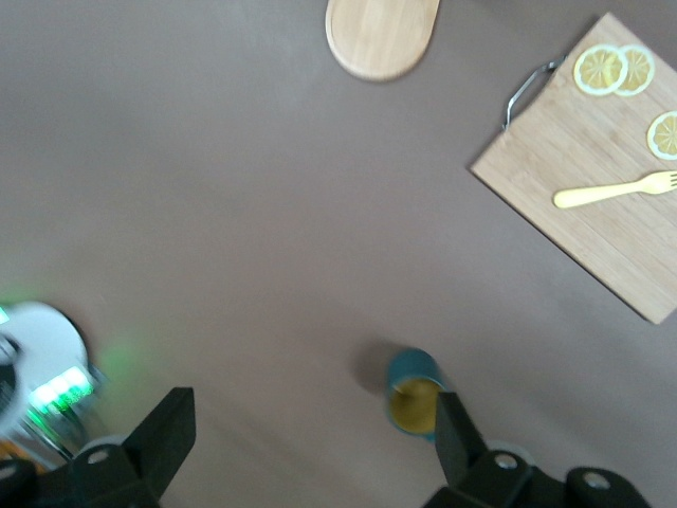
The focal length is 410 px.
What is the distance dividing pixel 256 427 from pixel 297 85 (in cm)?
51.3

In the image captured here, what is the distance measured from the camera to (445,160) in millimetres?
549

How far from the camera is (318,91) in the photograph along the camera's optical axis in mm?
549

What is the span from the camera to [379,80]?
0.539 m

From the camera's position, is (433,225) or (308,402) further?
(308,402)

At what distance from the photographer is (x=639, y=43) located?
492 mm

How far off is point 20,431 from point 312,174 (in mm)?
615

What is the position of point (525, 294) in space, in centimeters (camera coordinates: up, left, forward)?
(-5.1, -25.6, 57.0)

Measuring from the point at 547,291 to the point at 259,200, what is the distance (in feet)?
1.384

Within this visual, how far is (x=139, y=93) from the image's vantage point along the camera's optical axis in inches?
22.49

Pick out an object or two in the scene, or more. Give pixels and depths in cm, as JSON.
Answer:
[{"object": "cup", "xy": [415, 392], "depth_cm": 58.2}, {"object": "board", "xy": [593, 181], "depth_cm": 52.3}]

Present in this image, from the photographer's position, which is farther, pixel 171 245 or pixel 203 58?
pixel 171 245

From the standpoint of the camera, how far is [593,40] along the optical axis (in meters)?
0.494

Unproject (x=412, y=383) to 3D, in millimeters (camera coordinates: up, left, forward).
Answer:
(-178, -100, 583)

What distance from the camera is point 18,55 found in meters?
0.578

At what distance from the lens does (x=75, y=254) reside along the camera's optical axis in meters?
0.622

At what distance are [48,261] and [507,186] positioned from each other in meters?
0.684

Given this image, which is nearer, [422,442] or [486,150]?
[486,150]
